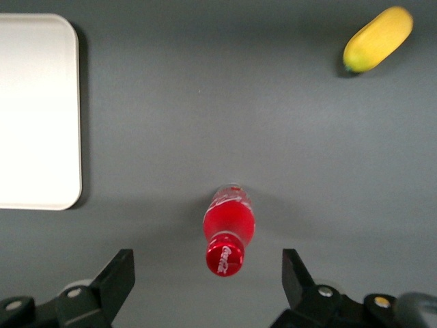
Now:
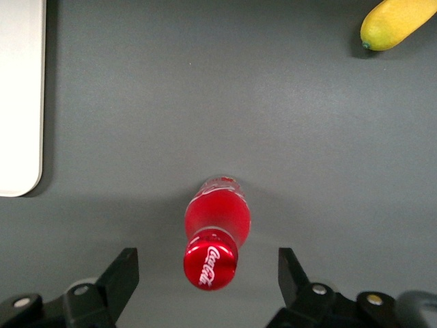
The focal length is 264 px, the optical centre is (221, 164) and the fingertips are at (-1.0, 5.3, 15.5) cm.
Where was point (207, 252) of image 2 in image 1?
[222, 250]
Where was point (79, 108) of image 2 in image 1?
[109, 133]
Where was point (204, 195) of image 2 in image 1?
[217, 205]
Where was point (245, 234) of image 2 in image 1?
[250, 235]
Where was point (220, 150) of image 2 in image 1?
[228, 163]
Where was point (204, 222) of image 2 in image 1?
[219, 228]
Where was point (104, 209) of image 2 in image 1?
[134, 216]
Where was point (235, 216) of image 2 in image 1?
[242, 222]
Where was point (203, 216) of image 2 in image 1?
[218, 223]
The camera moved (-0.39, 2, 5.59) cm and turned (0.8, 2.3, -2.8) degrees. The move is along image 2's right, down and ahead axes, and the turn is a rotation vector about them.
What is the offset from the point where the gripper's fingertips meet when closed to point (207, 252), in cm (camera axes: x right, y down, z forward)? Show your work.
Match in image 1: (222, 250)
Lens distortion: small
Without the rotation = (222, 250) rotated by (-0.8, -2.3, 2.8) degrees = (207, 254)
Parallax in y = 254 − 252 = 2 px, too small to triangulate
Depth by eye ≈ 13.0 cm
Right of the camera = (x − centre x) × depth / focal length = (207 − 221) × 13.0 / 264 = -0.7 cm
Down from the camera = (y − centre y) × depth / focal length = (252 − 164) × 13.0 / 264 = 4.3 cm
From the fingertips = (right, down, depth) − fingertips = (-0.7, 4.3, 13.0) − (-1.0, 5.3, 15.5) = (0.3, -1.0, -2.5) cm
Between the fingers? maybe
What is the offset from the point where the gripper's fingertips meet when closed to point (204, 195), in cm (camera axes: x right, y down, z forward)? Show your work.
Match in image 1: (217, 205)
Lens distortion: small, but there's too little parallax to triangulate reliably
Depth by eye ≈ 19.9 cm
Right of the camera = (x − centre x) × depth / focal length = (204 − 221) × 19.9 / 264 = -1.3 cm
Down from the camera = (y − centre y) × depth / focal length = (195 − 164) × 19.9 / 264 = 2.3 cm
From the fingertips = (right, down, depth) − fingertips = (-1.3, 2.3, 19.9) − (-1.0, 5.3, 15.5) = (-0.3, -3.0, 4.4) cm
Between the fingers? no
